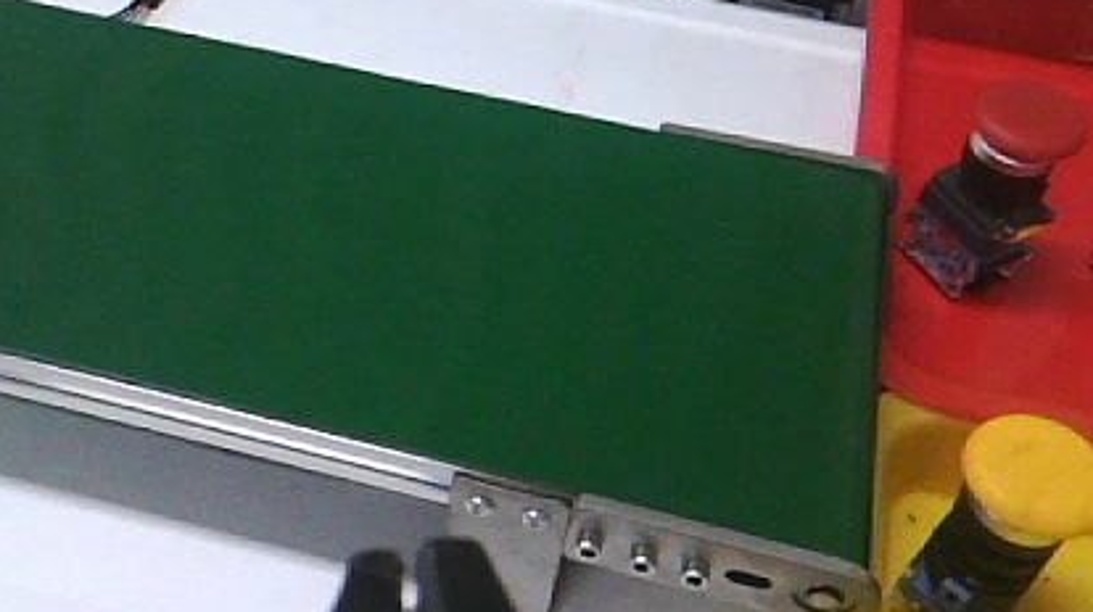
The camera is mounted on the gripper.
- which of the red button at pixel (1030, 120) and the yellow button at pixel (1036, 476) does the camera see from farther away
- The more distant is the red button.
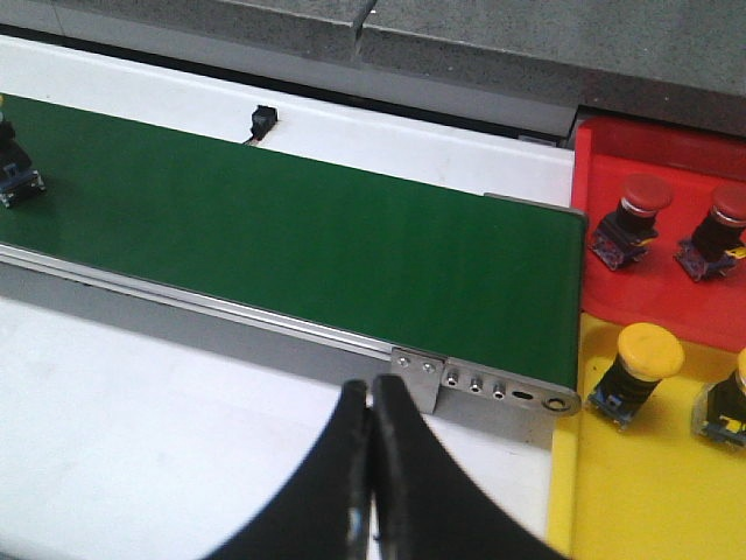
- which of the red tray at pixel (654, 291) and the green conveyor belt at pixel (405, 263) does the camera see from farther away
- The more distant is the red tray.
